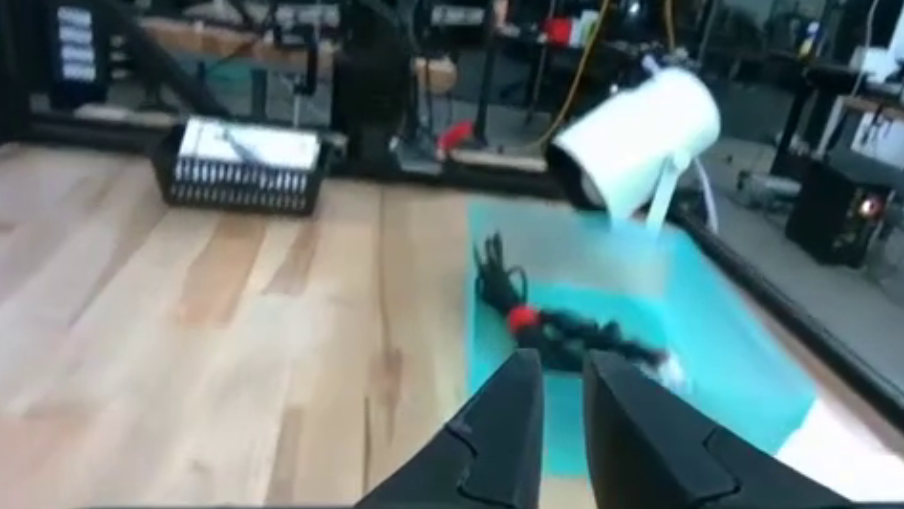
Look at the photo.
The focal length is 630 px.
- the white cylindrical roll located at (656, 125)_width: 3.5 inches
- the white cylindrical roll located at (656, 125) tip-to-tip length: 6.7 inches
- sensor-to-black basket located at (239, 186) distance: 21.8 inches
